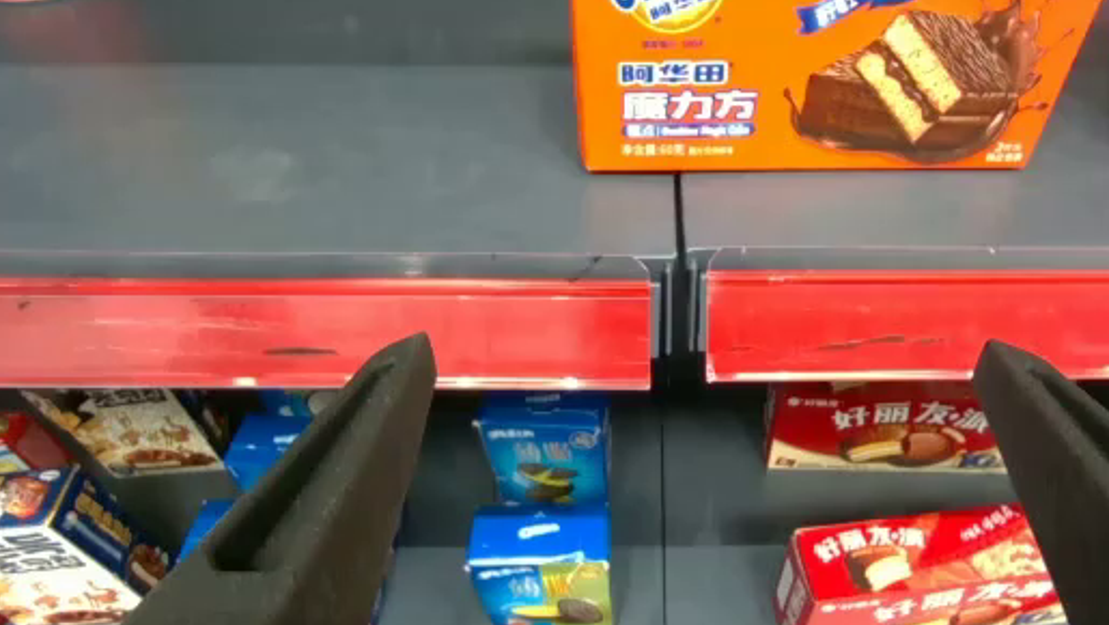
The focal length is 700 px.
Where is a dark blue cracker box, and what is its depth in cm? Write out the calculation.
Location: (545, 427)
Edges: (485, 448), (606, 448)
Span in the image = 606 - 485 = 121 px
Actual span ~ 10.2 cm
Distance from the camera = focal length * actual span / span in the image = 700 * 10.2 / 121 = 59.0 cm
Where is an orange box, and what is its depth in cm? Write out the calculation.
Location: (733, 80)
Edges: (578, 82), (1062, 82)
Span in the image = 1062 - 578 = 484 px
Actual span ~ 17.6 cm
Distance from the camera = focal length * actual span / span in the image = 700 * 17.6 / 484 = 25.5 cm
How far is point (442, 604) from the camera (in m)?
0.633
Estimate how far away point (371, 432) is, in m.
0.094
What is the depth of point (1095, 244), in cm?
25.1
